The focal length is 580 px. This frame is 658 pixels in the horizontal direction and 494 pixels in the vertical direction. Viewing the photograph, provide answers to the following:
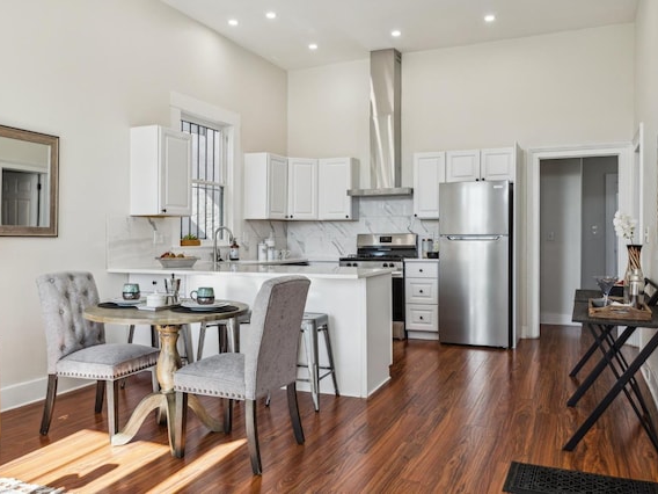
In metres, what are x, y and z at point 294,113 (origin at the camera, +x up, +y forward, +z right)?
(1.77, 7.66, -0.45)

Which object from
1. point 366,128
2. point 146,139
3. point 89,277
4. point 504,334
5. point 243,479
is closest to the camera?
point 243,479

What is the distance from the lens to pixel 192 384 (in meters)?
2.94

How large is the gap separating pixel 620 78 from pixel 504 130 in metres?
1.26

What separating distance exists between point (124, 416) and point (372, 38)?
4796 millimetres

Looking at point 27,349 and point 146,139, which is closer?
point 27,349

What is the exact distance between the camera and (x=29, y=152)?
13.4 ft

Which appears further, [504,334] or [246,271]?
[504,334]

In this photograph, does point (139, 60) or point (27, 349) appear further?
point (139, 60)

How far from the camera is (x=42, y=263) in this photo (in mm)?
4174

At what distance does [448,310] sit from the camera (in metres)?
6.11

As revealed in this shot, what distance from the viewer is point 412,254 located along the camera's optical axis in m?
6.92

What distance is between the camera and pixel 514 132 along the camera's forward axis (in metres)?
6.51

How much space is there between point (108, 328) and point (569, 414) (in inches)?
139

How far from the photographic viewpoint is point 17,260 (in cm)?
400

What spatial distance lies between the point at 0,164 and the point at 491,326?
4.59 meters

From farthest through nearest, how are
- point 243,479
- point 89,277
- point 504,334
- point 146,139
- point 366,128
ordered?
point 366,128
point 504,334
point 146,139
point 89,277
point 243,479

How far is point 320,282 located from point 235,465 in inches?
63.0

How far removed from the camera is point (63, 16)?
435cm

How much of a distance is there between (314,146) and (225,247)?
78.6 inches

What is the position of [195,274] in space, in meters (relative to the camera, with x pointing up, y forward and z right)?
(-0.21, 4.54, -1.04)

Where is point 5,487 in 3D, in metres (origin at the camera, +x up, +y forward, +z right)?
(-1.07, 2.60, -1.44)

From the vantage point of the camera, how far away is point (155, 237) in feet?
17.4
